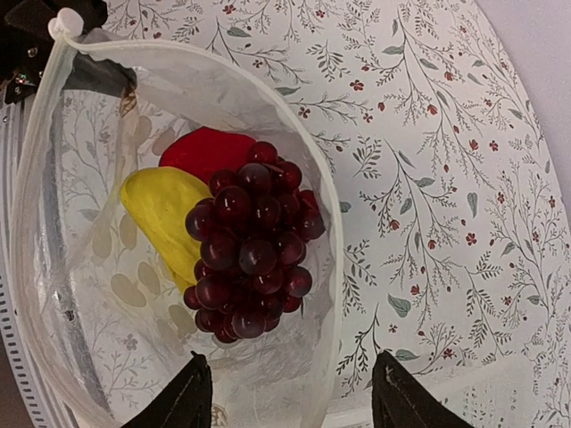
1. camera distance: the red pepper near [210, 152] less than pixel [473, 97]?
yep
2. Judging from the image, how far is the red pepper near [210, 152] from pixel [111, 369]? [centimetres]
27
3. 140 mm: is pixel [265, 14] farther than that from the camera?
yep
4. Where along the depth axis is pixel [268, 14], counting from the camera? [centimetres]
35
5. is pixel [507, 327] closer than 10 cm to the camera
nope
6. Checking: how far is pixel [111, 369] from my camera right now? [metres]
0.27
